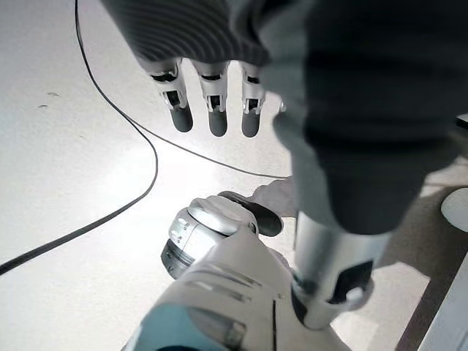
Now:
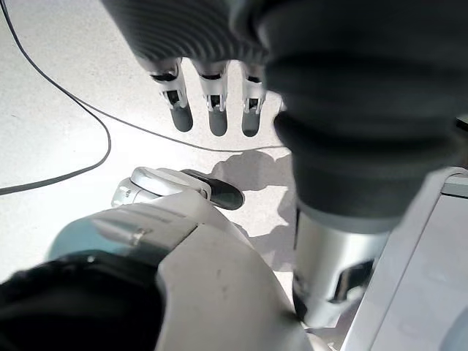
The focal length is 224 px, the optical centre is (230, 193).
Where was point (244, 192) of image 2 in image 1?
[283, 219]
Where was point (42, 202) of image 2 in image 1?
[96, 214]
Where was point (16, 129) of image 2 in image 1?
[82, 148]
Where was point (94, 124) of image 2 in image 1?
[146, 146]
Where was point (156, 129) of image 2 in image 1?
[202, 152]
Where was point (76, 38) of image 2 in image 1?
[139, 69]
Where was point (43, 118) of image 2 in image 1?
[105, 139]
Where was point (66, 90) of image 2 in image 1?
[127, 115]
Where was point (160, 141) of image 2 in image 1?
[204, 164]
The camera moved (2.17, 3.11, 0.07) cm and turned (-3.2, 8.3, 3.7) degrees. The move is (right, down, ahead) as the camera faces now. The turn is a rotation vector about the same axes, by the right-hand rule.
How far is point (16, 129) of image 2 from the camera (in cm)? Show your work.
In image 1: (82, 148)
Lens distortion: too large to triangulate
Depth by eye: about 65.9 cm
